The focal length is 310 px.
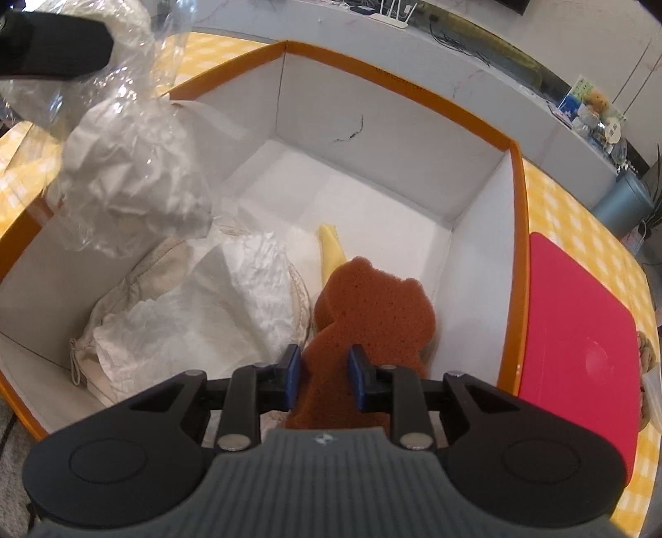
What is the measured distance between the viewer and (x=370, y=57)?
1330 millimetres

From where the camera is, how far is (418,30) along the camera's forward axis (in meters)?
1.212

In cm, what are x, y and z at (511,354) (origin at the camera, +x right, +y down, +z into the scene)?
(7.1, 2.9, 10.2)

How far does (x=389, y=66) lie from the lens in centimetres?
132.9

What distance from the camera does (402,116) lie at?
0.738 ft

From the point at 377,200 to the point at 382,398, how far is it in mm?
220

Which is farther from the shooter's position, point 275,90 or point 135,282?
point 275,90

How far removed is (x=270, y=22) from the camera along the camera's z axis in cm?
135.4

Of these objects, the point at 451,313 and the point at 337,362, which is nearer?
the point at 337,362

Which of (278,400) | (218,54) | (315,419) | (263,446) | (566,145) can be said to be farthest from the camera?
(566,145)

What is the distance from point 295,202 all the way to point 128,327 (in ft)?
0.549

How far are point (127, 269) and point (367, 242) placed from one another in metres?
0.186

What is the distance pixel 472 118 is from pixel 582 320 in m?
0.168

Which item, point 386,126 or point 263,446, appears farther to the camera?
point 386,126

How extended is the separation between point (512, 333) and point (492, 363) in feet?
0.048

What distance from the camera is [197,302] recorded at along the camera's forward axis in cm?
16.6

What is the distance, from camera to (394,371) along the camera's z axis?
0.093 meters

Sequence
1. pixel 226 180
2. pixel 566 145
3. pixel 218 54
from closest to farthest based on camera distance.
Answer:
pixel 226 180
pixel 218 54
pixel 566 145

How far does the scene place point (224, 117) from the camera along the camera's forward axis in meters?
0.202

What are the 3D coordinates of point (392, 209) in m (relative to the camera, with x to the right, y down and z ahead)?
(0.060, -0.064, 0.276)

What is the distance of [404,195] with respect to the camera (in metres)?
0.285

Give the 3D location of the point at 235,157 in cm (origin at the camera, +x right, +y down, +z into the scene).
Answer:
(-8.1, -10.8, 25.2)

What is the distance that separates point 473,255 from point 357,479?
184 millimetres
